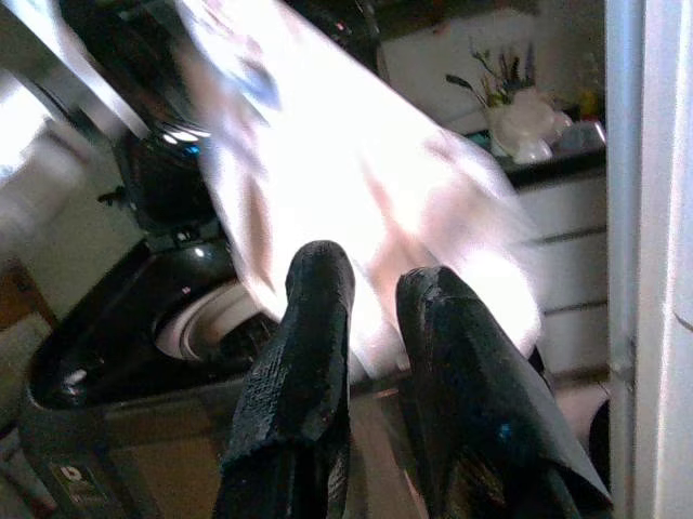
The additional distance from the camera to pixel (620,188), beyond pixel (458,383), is 23.3 centimetres.
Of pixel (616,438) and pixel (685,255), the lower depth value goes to pixel (685,255).
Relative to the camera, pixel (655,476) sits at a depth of 34.9 centimetres.
